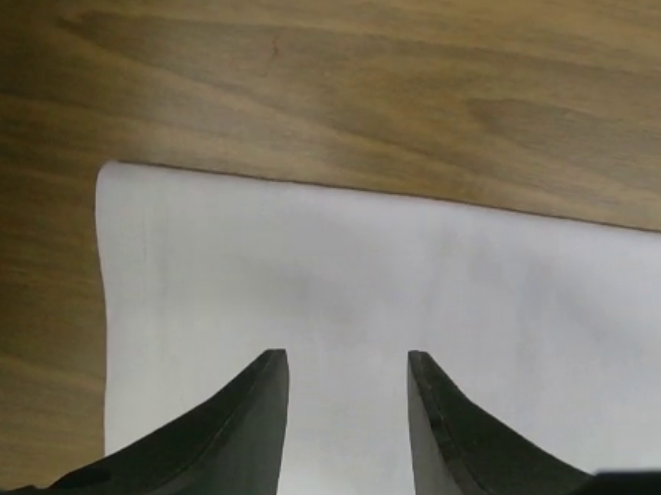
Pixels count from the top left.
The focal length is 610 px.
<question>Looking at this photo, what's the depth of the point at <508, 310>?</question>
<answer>0.192m</answer>
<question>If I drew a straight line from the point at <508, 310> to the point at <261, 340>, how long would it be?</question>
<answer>0.081m</answer>
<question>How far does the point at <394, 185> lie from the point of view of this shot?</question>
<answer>0.187m</answer>
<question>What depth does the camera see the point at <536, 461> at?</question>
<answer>0.077m</answer>
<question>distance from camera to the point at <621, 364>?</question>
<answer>0.191m</answer>
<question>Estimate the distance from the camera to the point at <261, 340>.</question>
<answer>0.198m</answer>
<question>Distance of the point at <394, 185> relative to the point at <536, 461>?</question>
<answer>0.120m</answer>
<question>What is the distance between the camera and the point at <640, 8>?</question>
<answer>0.174m</answer>
